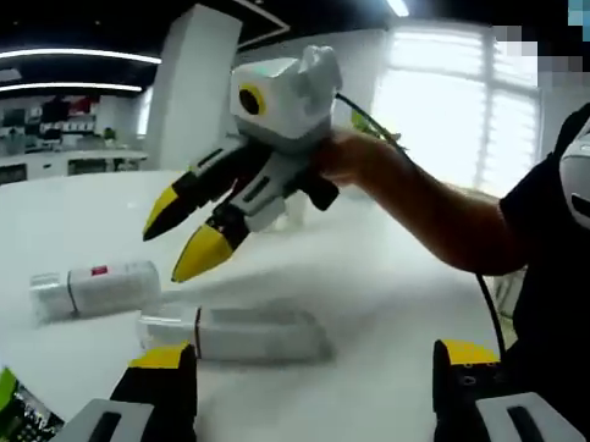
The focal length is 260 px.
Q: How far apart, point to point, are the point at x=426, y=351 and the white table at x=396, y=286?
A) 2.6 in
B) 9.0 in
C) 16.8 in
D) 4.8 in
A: D)
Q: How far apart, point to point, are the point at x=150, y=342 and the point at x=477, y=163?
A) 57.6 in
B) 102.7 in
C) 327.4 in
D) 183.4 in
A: B)
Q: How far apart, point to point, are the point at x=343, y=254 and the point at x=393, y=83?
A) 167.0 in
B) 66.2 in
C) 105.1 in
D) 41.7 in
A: C)
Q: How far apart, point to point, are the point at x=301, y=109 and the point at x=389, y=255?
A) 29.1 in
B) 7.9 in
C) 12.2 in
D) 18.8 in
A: C)
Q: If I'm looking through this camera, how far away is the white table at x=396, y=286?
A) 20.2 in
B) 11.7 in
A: B)
